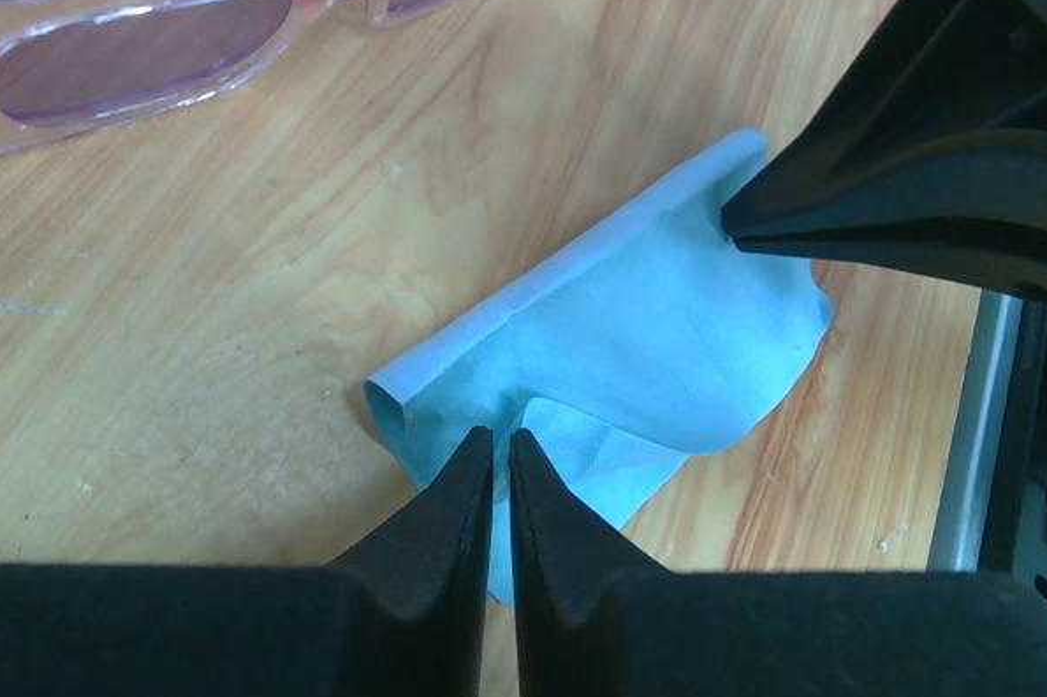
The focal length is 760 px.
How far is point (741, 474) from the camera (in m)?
0.194
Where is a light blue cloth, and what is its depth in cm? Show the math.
Position in the image: (634, 352)
Edges: (552, 257), (688, 456)
Size in pixels = √((688 − 552)² + (456 − 257)²) = 241 px
Actual size ≈ 5.8 cm
Distance = focal length × actual size / size in pixels = 760 × 5.8 / 241 = 18.3 cm
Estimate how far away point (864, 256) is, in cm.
16.8
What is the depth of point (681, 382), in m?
0.185
